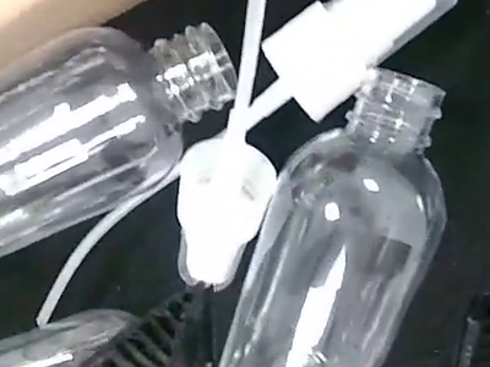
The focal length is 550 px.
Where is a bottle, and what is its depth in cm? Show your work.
Position in the image: (70, 130)
Endpoints: (8, 69), (73, 223)
Apparent size = √((73 - 8)² + (223 - 69)²) = 167 px
Physical size ≈ 4.2 cm
Depth = focal length · physical size / apparent size = 550 · 4.2 / 167 = 13.8 cm
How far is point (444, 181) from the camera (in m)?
0.153
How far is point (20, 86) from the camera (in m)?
0.136
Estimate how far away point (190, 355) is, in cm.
11.5
